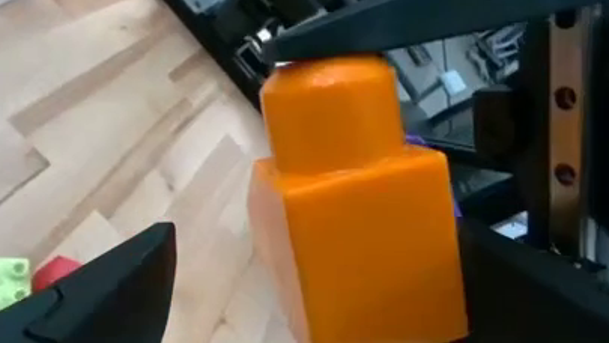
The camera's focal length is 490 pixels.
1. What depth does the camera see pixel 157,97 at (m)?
It's about 0.459 m away.
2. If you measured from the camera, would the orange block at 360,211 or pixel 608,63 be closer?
The orange block at 360,211 is closest.
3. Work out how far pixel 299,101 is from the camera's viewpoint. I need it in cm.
8.6 cm from the camera.
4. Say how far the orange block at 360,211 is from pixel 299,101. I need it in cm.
Close to 2.2 cm.
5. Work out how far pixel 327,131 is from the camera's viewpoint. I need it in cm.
It's roughly 8.6 cm from the lens.
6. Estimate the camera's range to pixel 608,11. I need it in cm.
It's roughly 12.1 cm from the lens.
